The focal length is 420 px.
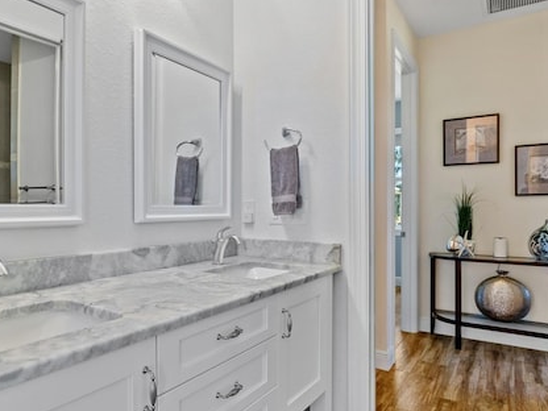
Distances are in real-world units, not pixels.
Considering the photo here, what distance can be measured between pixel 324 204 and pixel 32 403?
1.56m

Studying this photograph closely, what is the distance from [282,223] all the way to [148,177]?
2.49ft

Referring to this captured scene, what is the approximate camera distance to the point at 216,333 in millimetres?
1211

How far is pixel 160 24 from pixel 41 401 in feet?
5.24

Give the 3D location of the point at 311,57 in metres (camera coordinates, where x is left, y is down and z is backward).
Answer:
(-0.17, -0.73, -2.11)

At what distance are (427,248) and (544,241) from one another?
33.1 inches

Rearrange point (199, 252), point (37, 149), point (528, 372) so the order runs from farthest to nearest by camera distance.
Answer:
point (528, 372), point (199, 252), point (37, 149)

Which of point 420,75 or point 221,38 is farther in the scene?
point 420,75

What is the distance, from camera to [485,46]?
12.3 ft

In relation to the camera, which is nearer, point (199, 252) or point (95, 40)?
point (95, 40)

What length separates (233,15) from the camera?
2307 mm

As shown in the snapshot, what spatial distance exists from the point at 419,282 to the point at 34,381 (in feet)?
11.9

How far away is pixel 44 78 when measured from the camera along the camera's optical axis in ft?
4.38

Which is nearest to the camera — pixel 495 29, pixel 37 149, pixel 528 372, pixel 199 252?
pixel 37 149

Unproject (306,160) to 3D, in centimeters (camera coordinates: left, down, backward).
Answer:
(-15, -22, -212)

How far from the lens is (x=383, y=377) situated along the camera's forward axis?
9.38 ft

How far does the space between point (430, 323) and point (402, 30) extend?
2.44 m

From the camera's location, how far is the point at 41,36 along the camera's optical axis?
1.33 meters

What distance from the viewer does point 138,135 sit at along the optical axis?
1.66m

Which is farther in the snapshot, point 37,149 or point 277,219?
point 277,219

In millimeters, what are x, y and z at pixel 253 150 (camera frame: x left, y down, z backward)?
(118, -294, -2279)

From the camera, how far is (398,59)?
3.57 meters

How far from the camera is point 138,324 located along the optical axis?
95 cm
